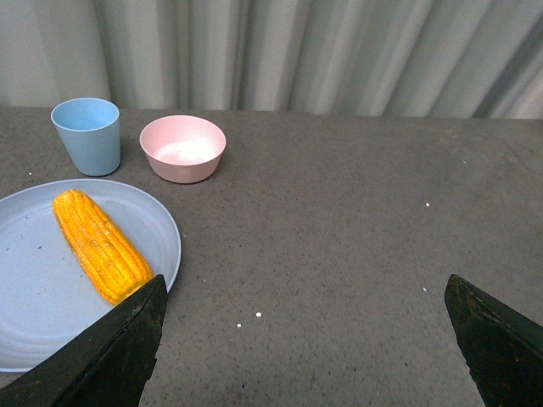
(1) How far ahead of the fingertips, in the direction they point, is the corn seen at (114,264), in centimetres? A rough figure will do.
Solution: About 17 centimetres.
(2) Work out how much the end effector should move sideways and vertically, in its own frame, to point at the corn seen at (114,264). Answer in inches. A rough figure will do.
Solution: Move 6 inches left and 5 inches down.
